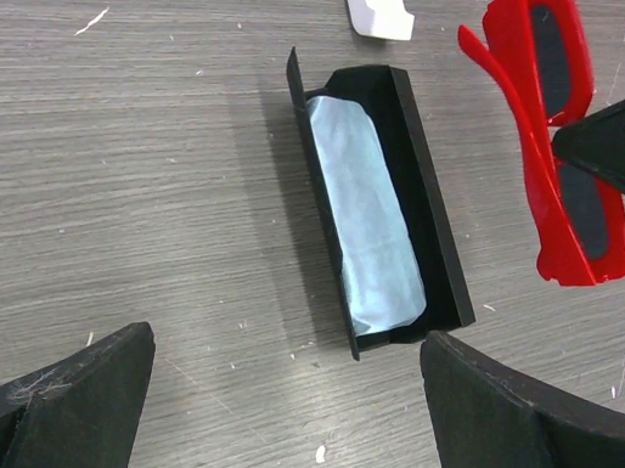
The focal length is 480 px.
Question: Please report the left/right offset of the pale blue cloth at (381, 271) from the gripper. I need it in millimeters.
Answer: 53 right

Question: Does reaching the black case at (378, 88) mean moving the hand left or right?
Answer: right

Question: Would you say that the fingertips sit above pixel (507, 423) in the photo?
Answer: yes

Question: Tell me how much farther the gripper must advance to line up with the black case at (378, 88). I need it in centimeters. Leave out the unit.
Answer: 19.7

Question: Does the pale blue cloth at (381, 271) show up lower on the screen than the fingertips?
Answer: no

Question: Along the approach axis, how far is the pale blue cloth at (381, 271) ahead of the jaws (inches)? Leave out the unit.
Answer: 3.9

